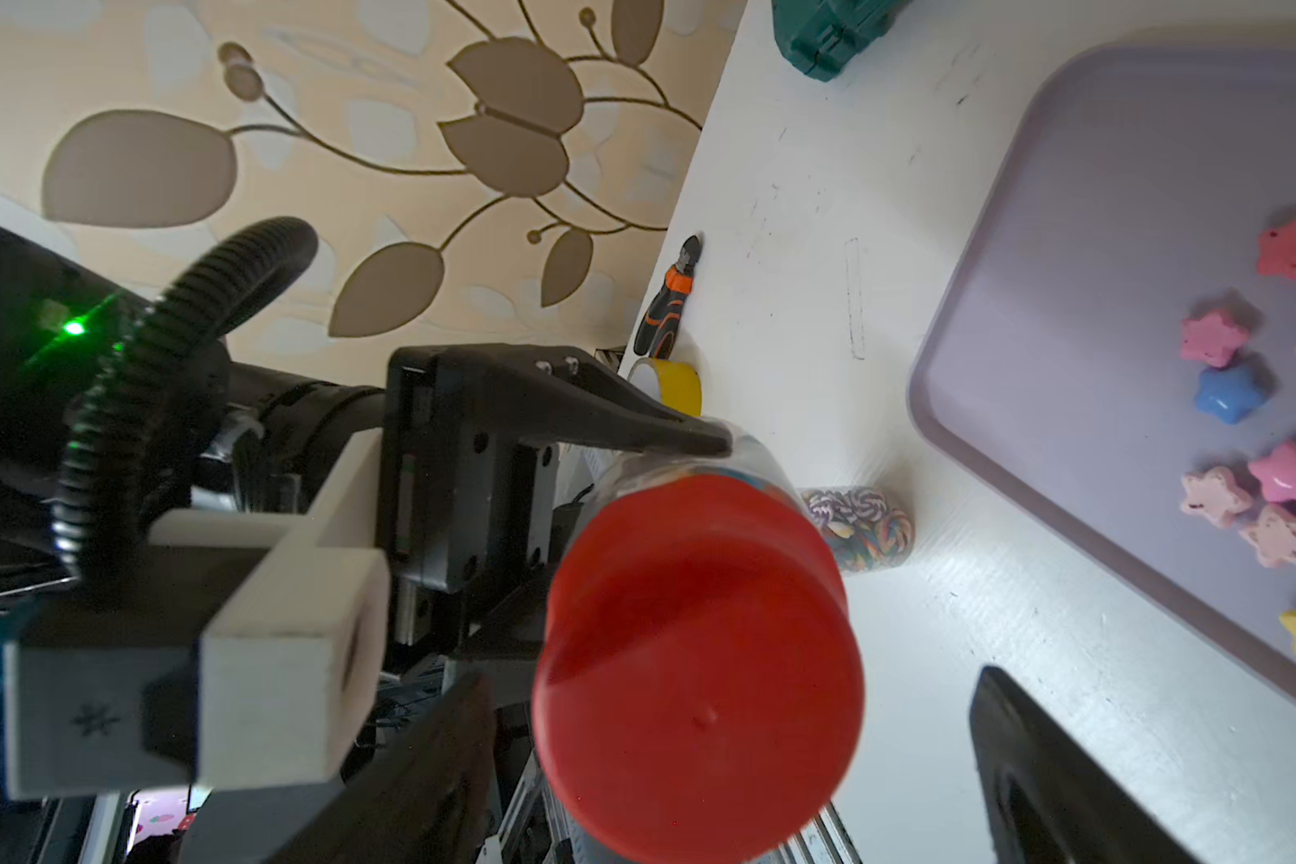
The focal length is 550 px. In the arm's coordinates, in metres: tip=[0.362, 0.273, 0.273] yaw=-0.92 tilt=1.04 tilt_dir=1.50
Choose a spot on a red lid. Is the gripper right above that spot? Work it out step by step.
Red lid: pixel (695, 678)
Where the gripper would land: (743, 699)
Offset right in the image ≈ -0.006 m
Offset up in the image ≈ 0.003 m
Image right, in the arm's axes = (cos(yaw), sin(yaw)) = (cos(-0.92), sin(-0.92)) = (0.606, -0.796)
Image up, in the arm's axes = (-sin(yaw), cos(yaw)) = (0.796, 0.606)
Move = offset right × image right + offset up × image up = -0.006 × (0.606, -0.796) + 0.003 × (0.796, 0.606) = (-0.001, 0.007) m
Goal = tip + move = (0.362, 0.273) + (-0.001, 0.007) = (0.361, 0.280) m
Distance to move = √((-0.001)² + 0.007²) = 0.007 m
Lined up (within 0.02 m)? 0.007 < 0.02, so yes
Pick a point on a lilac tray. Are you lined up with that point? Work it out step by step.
Lilac tray: pixel (1063, 255)
Where the gripper would land: (743, 699)
Offset right in the image ≈ -0.029 m (as if seen from straight overhead; perspective puts the point's pixel right of the landing spot)
Offset up in the image ≈ 0.147 m
Image right, in the arm's axes = (cos(yaw), sin(yaw)) = (cos(-0.92), sin(-0.92)) = (0.606, -0.796)
Image up, in the arm's axes = (-sin(yaw), cos(yaw)) = (0.796, 0.606)
Move = offset right × image right + offset up × image up = -0.029 × (0.606, -0.796) + 0.147 × (0.796, 0.606) = (0.099, 0.112) m
Goal = tip + move = (0.362, 0.273) + (0.099, 0.112) = (0.461, 0.385) m
Distance to move = √(0.099² + 0.112²) = 0.149 m
Lined up (within 0.02 m)? 0.149 ≥ 0.02, so no
